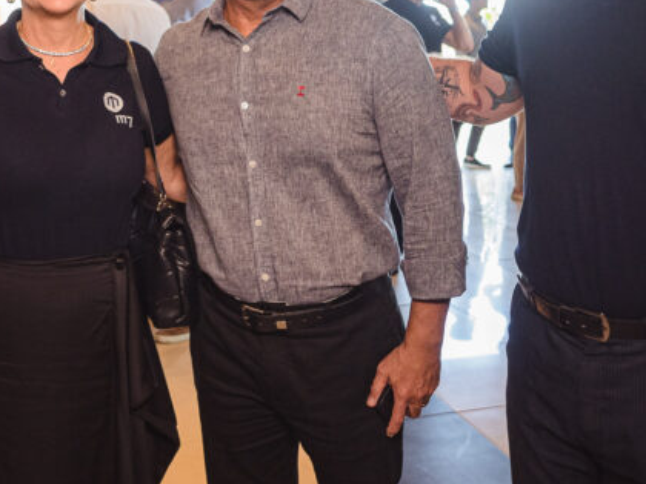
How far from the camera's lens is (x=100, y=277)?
1944 mm

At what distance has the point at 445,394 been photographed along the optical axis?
416 centimetres

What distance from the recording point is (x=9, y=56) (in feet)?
6.11

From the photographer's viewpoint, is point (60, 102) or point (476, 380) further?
point (476, 380)

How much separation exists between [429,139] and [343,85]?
212 millimetres

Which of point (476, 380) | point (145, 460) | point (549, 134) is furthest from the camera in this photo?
point (476, 380)

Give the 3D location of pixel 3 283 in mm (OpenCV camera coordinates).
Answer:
(-686, 93, 1888)

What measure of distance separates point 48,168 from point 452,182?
2.82 feet

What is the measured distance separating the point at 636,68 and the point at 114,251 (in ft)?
3.58

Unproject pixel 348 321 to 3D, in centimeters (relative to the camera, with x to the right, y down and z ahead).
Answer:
(5, 17, 200)

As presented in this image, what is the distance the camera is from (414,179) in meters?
1.97

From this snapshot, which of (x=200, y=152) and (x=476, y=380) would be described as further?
(x=476, y=380)

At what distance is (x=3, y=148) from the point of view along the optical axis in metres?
1.82

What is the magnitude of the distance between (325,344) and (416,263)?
26cm

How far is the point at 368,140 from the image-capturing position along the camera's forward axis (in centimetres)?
196

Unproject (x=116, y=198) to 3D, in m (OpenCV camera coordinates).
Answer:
(-0.45, -0.09, 1.92)

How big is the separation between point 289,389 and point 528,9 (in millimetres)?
926

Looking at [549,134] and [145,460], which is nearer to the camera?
[549,134]

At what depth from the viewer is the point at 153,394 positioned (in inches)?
81.8

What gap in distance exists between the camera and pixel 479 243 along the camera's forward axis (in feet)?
21.9

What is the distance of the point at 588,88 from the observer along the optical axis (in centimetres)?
171

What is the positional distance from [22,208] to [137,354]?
0.43 m

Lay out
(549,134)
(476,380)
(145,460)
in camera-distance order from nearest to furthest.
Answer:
(549,134)
(145,460)
(476,380)
